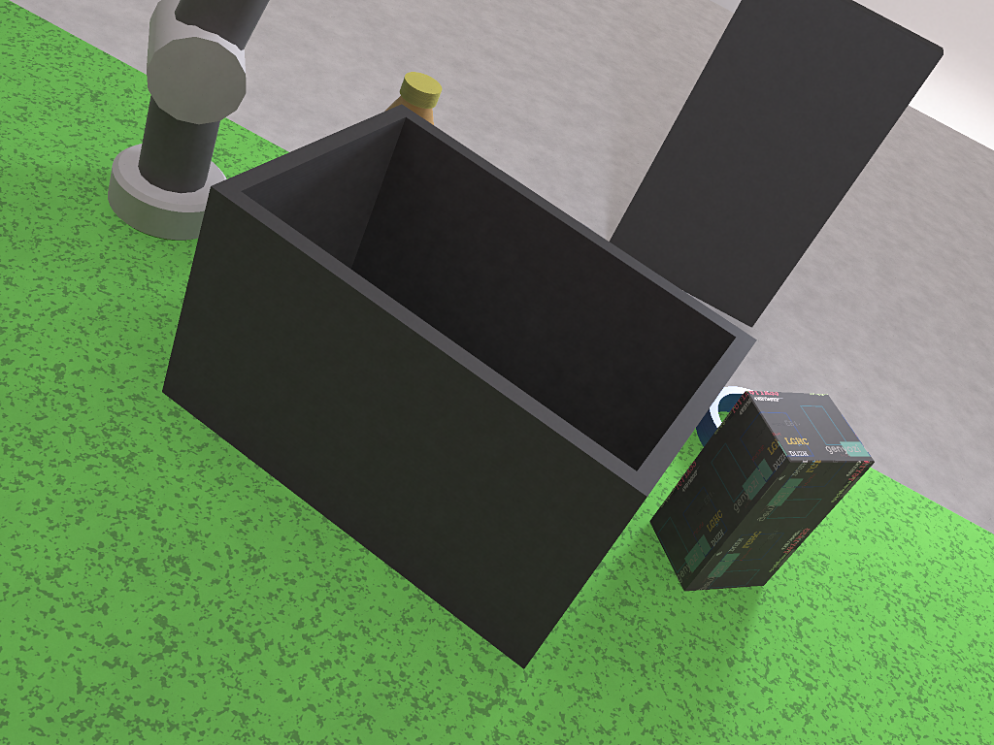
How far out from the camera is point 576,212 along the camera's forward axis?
301.7cm

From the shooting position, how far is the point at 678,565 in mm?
754

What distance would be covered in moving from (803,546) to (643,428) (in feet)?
0.605

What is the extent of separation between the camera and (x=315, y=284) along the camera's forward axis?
591 millimetres

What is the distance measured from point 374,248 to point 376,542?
0.248 m

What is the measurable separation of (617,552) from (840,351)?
2432mm

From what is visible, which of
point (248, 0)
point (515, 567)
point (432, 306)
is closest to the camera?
point (515, 567)

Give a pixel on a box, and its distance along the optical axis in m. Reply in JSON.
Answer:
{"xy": [758, 489], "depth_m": 0.684}

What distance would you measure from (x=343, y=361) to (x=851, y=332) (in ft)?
9.044

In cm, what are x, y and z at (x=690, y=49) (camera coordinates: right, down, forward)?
(80.5, -134.2, 436.0)

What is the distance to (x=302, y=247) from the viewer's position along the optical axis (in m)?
0.587

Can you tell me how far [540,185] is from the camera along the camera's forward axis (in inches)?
120.25

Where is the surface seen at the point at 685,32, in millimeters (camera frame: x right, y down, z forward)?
(809, -1458, 4495)

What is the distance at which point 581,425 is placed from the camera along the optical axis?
78.3 centimetres

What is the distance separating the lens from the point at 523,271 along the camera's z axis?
0.748m

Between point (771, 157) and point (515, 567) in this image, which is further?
point (771, 157)

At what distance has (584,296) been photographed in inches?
28.85

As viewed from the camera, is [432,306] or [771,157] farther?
[771,157]
